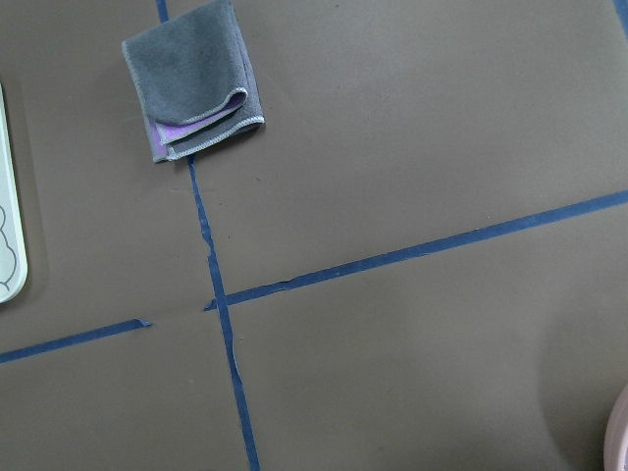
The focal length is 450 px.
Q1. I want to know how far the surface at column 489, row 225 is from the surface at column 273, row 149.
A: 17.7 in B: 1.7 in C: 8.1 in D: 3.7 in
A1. C

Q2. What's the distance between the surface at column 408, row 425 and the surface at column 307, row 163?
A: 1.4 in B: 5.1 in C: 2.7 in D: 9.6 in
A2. D

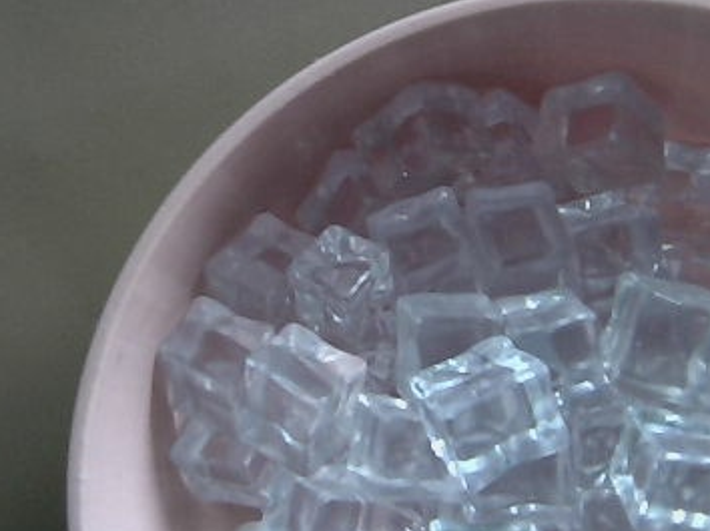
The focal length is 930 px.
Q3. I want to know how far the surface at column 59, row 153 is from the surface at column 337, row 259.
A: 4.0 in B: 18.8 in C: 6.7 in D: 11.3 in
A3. A

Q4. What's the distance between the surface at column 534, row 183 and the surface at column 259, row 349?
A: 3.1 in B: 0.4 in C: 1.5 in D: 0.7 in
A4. A

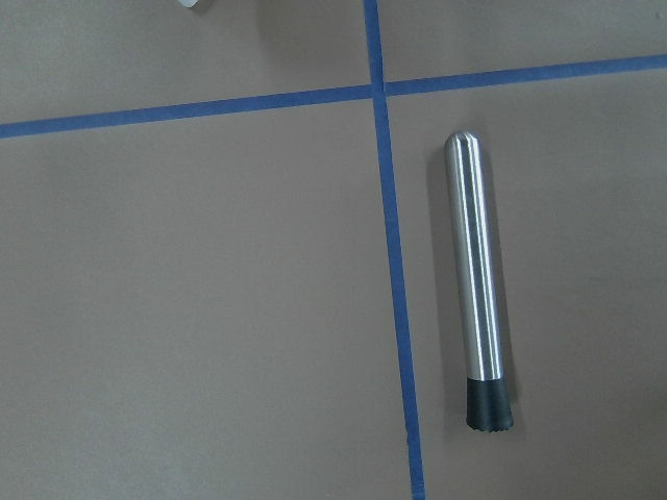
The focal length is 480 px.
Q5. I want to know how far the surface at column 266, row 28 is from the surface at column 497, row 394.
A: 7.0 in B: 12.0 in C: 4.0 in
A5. B

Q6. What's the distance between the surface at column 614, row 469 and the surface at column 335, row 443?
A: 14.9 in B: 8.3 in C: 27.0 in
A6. B

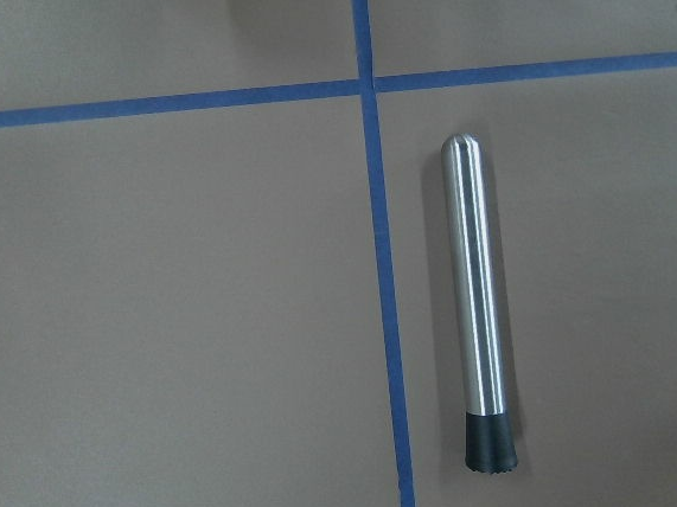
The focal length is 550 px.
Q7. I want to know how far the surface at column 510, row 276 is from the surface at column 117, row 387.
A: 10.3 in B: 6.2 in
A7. A

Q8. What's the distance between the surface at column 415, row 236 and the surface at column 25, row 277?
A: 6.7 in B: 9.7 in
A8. B

